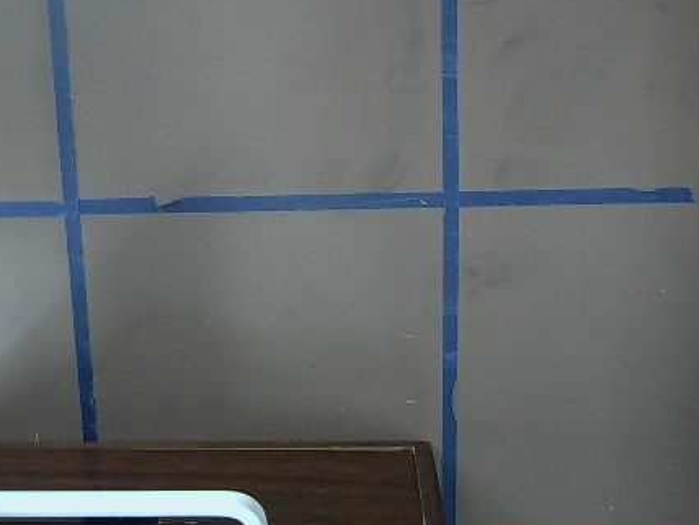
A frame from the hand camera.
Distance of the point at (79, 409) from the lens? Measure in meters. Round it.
0.51

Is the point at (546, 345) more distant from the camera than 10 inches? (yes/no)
yes

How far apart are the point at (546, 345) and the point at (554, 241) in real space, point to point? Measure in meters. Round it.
0.07

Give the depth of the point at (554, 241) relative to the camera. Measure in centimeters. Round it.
48

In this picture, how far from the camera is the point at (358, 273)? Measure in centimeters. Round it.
49

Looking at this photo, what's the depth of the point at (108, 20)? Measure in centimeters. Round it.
47

